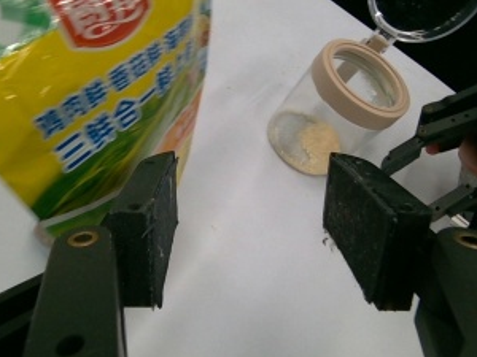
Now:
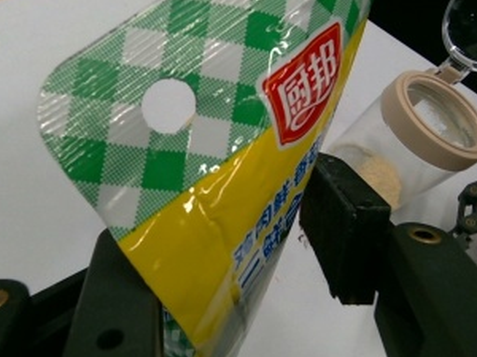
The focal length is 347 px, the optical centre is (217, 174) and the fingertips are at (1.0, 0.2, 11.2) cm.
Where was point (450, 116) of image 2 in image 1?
[379, 82]
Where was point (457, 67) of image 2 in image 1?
[385, 36]
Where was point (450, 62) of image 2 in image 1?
[379, 31]
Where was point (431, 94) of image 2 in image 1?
[362, 62]
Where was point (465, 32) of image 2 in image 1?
[390, 3]
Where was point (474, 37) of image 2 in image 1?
[399, 8]
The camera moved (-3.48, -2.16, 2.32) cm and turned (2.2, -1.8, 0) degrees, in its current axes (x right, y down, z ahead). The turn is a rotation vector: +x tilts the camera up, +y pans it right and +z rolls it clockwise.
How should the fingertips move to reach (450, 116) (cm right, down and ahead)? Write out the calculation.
Match in image 1: (379, 82)
Lens distortion: small
Without the rotation = (379, 82) rotated by (-2.2, 1.8, 0) degrees = (391, 95)
Disparity in x = 391 - 450 = -59 px
Pixels from centre = 391 - 217 = 174 px
Depth = (focal length * move right - pixels from centre * move ahead) / disparity = (347 * (-3.48) - 174 * 2.32) / (-59) = (-1207.56 - 403.68) / (-59) = -1611.24 / (-59) = 27.3 cm
Right of the camera ~ 18.6 cm
Down from the camera ~ -4.7 cm
Offset = (right, down, depth) - fingertips = (18.6, -4.7, 27.3) - (1.0, 0.2, 11.2) = (17.6, -4.9, 16.1) cm
Between the fingers? no
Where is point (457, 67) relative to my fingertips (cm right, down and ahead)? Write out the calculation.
Match in image 1: (385, 36)
Lens distortion: small
Without the rotation = (385, 36) rotated by (-2.2, 1.8, 0) degrees = (396, 49)
Disparity in x = 396 - 457 = -61 px
Pixels from centre = 396 - 217 = 179 px
Depth = (focal length * move right - pixels from centre * move ahead) / disparity = (347 * (-3.48) - 179 * 2.32) / (-61) = (-1207.56 - 415.28) / (-61) = -1622.84 / (-61) = 26.6 cm
Right of the camera ~ 18.6 cm
Down from the camera ~ -8.4 cm
Offset = (right, down, depth) - fingertips = (18.6, -8.4, 26.6) - (1.0, 0.2, 11.2) = (17.6, -8.6, 15.4) cm
Between the fingers? no
